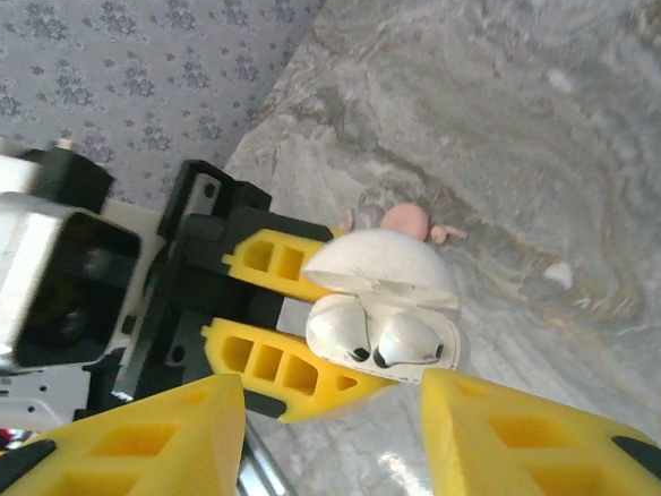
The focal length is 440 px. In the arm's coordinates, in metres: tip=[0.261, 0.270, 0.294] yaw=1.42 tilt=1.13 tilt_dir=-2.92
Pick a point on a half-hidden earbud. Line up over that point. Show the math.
Half-hidden earbud: pixel (408, 342)
Where the gripper would land: (601, 457)
Offset right in the picture ≈ 0.005 m (measured in the arm's xy plane; from this camera angle, the point appears left of the landing spot)
Offset up in the picture ≈ 0.016 m
Picture right, in the arm's axes = (cos(yaw), sin(yaw)) = (cos(1.42), sin(1.42)) = (0.150, 0.989)
Picture up, in the arm's axes = (-sin(yaw), cos(yaw)) = (-0.989, 0.150)
Move = offset right * picture right + offset up * picture up = 0.005 * (0.150, 0.989) + 0.016 * (-0.989, 0.150) = (-0.015, 0.007) m
New position = tip + move = (0.261, 0.270) + (-0.015, 0.007) = (0.246, 0.277) m
Length of the move = sqrt((-0.015)^2 + 0.007^2) = 0.017 m
Already lined up (within 0.02 m)? 0.017 < 0.02, so yes
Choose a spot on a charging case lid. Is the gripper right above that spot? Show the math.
Charging case lid: pixel (387, 264)
Where the gripper would land: (601, 457)
Offset right in the picture ≈ 0.008 m (measured in the arm's xy plane; from this camera angle, the point appears left of the landing spot)
Offset up in the picture ≈ 0.034 m
Picture right, in the arm's axes = (cos(yaw), sin(yaw)) = (cos(1.42), sin(1.42)) = (0.150, 0.989)
Picture up, in the arm's axes = (-sin(yaw), cos(yaw)) = (-0.989, 0.150)
Move = offset right * picture right + offset up * picture up = 0.008 * (0.150, 0.989) + 0.034 * (-0.989, 0.150) = (-0.032, 0.013) m
New position = tip + move = (0.261, 0.270) + (-0.032, 0.013) = (0.229, 0.283) m
Length of the move = sqrt((-0.032)^2 + 0.013^2) = 0.035 m
Lined up (within 0.02 m)? 0.035 >= 0.02, so no
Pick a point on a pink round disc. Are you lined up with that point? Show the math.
Pink round disc: pixel (405, 217)
Where the gripper would land: (601, 457)
Offset right in the picture ≈ -0.101 m
Offset up in the picture ≈ 0.211 m
Picture right, in the arm's axes = (cos(yaw), sin(yaw)) = (cos(1.42), sin(1.42)) = (0.150, 0.989)
Picture up, in the arm's axes = (-sin(yaw), cos(yaw)) = (-0.989, 0.150)
Move = offset right * picture right + offset up * picture up = -0.101 * (0.150, 0.989) + 0.211 * (-0.989, 0.150) = (-0.224, -0.068) m
New position = tip + move = (0.261, 0.270) + (-0.224, -0.068) = (0.037, 0.202) m
Length of the move = sqrt((-0.224)^2 + (-0.068)^2) = 0.234 m
Lined up (within 0.02 m)? 0.234 >= 0.02, so no
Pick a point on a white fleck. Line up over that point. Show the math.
White fleck: pixel (558, 79)
Where the gripper would land: (601, 457)
Offset right in the picture ≈ 0.062 m (measured in the arm's xy plane; from this camera angle, the point appears left of the landing spot)
Offset up in the picture ≈ 0.299 m
Picture right, in the arm's axes = (cos(yaw), sin(yaw)) = (cos(1.42), sin(1.42)) = (0.150, 0.989)
Picture up, in the arm's axes = (-sin(yaw), cos(yaw)) = (-0.989, 0.150)
Move = offset right * picture right + offset up * picture up = 0.062 * (0.150, 0.989) + 0.299 * (-0.989, 0.150) = (-0.286, 0.106) m
New position = tip + move = (0.261, 0.270) + (-0.286, 0.106) = (-0.025, 0.376) m
Length of the move = sqrt((-0.286)^2 + 0.106^2) = 0.305 m
Already lined up (within 0.02 m)? 0.305 >= 0.02, so no
